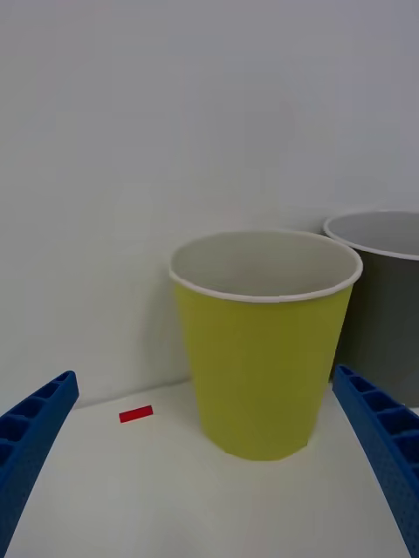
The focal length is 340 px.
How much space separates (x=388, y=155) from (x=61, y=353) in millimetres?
548

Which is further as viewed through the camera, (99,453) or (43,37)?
(99,453)

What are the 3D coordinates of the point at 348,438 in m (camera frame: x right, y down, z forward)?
(0.175, 0.197, 0.424)

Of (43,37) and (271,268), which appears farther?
(271,268)

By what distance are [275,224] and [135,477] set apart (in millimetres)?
368

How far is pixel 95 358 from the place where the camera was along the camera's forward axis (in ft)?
1.565

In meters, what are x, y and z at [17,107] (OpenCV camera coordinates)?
(-0.195, -0.177, 0.346)

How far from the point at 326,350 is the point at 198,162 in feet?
0.871

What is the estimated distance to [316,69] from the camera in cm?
43.5

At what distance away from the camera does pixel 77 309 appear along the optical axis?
0.441m

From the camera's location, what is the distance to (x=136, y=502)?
0.362 m

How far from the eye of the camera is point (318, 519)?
13.28 inches

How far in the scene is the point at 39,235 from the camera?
0.392 meters

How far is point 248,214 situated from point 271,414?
25.7cm

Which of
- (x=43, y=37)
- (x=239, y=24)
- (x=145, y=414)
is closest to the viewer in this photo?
(x=43, y=37)

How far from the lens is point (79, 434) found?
44.9 centimetres

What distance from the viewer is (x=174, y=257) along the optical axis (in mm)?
396

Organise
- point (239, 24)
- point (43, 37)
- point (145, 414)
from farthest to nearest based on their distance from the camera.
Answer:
point (145, 414)
point (239, 24)
point (43, 37)

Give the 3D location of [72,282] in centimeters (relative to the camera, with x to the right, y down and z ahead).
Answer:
(-16.9, 0.2, 42.5)

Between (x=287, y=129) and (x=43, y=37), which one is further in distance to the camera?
(x=287, y=129)

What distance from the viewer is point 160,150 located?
406 millimetres

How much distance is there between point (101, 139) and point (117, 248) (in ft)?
0.414

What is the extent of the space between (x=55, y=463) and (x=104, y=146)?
1.246 feet
